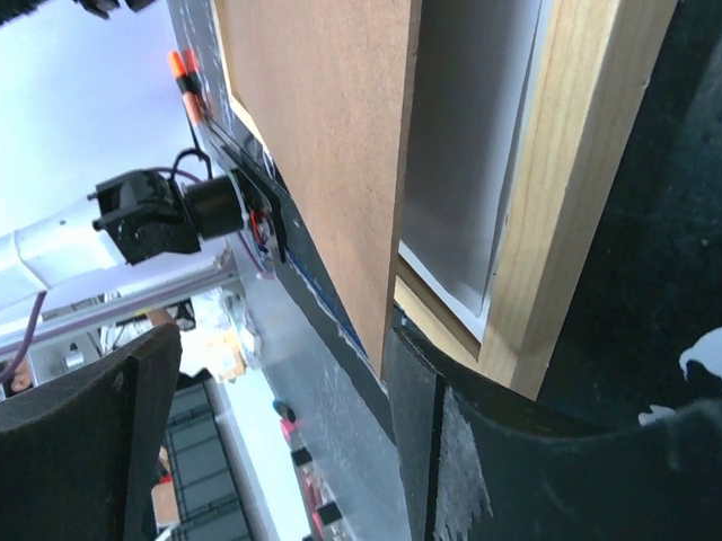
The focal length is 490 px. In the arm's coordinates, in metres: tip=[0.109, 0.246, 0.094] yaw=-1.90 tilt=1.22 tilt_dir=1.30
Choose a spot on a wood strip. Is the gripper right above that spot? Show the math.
Wood strip: at (604, 34)
Going straight down, the gripper lands at: (377, 301)
Offset right in the image ≈ 0.010 m
Offset up in the image ≈ 0.087 m
Image right, in the arm's axes = (cos(yaw), sin(yaw)) = (cos(-1.90), sin(-1.90)) = (-0.323, -0.946)
Image up, in the arm's axes = (-sin(yaw), cos(yaw)) = (0.946, -0.323)
Move = offset right · image right + offset up · image up = 0.010 · (-0.323, -0.946) + 0.087 · (0.946, -0.323) = (0.079, -0.038) m
Target = tip + move = (0.109, 0.246) + (0.079, -0.038) = (0.188, 0.208) m
Length of the move = √(0.079² + (-0.038)²) = 0.088 m
Lined up (within 0.02 m)? 0.088 ≥ 0.02, so no
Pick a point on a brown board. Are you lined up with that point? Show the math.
Brown board: at (337, 147)
Going straight down, the gripper lands at: (377, 301)
Offset right in the image ≈ -0.048 m
Offset up in the image ≈ 0.024 m
Image right, in the arm's axes = (cos(yaw), sin(yaw)) = (cos(-1.90), sin(-1.90)) = (-0.323, -0.946)
Image up, in the arm's axes = (-sin(yaw), cos(yaw)) = (0.946, -0.323)
Move = offset right · image right + offset up · image up = -0.048 · (-0.323, -0.946) + 0.024 · (0.946, -0.323) = (0.038, 0.038) m
Target = tip + move = (0.109, 0.246) + (0.038, 0.038) = (0.147, 0.284) m
Length of the move = √(0.038² + 0.038²) = 0.054 m
Lined up (within 0.02 m)? 0.054 ≥ 0.02, so no
